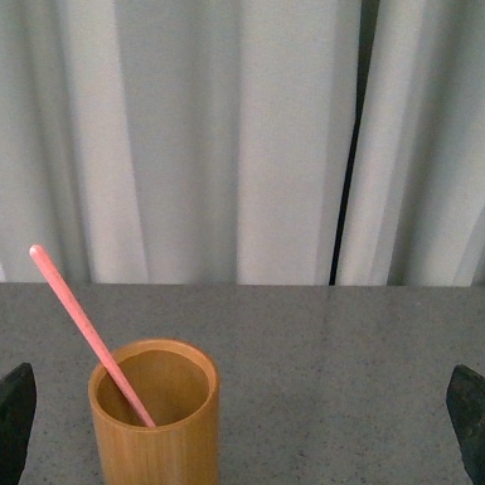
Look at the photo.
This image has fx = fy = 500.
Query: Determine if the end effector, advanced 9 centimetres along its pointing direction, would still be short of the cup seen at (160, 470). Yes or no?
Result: yes
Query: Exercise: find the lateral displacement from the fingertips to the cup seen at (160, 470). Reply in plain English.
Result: The lateral shift required before the jaws line up with the cup seen at (160, 470) is 2.6 centimetres to the left.
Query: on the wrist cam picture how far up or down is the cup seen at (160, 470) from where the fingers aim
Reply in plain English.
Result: In the eye-in-hand camera, the up/down gap between the gripper's aim and the cup seen at (160, 470) is 18.0 centimetres down.
